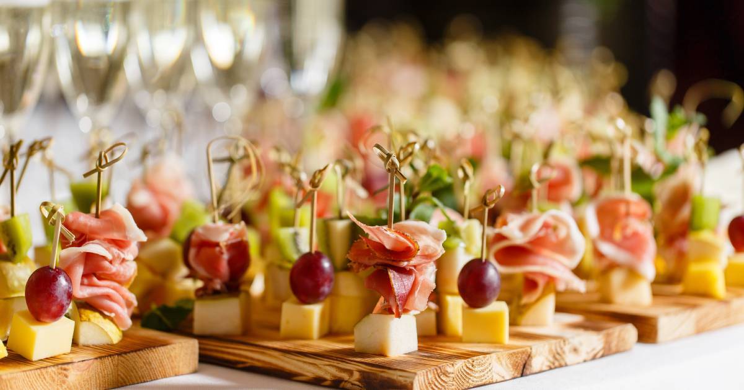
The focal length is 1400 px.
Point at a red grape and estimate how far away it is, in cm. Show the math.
Pixel: (48, 294)
Opposite edges: (44, 321), (51, 267)
Span in pixels = sqrt((51 - 44)**2 + (321 - 267)**2) = 54 px
Real span ~ 2.1 cm
Depth = focal length * real span / span in pixels = 1400 * 2.1 / 54 = 54.4 cm
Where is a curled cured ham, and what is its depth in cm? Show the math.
Pixel: (103, 260)
Opposite edges: (101, 211), (119, 327)
Span in pixels = sqrt((119 - 101)**2 + (327 - 211)**2) = 117 px
Real span ~ 4.8 cm
Depth = focal length * real span / span in pixels = 1400 * 4.8 / 117 = 57.4 cm
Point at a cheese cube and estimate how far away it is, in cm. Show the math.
Pixel: (39, 336)
Opposite edges: (8, 335), (71, 338)
Span in pixels = sqrt((71 - 8)**2 + (338 - 335)**2) = 63 px
Real span ~ 2.4 cm
Depth = focal length * real span / span in pixels = 1400 * 2.4 / 63 = 53.3 cm
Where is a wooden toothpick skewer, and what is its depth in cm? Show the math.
Pixel: (103, 167)
Opposite edges: (95, 216), (116, 142)
Span in pixels = sqrt((116 - 95)**2 + (216 - 142)**2) = 77 px
Real span ~ 3.2 cm
Depth = focal length * real span / span in pixels = 1400 * 3.2 / 77 = 58.2 cm
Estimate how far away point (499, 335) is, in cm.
59.3
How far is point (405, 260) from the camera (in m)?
0.568
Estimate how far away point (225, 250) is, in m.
0.625
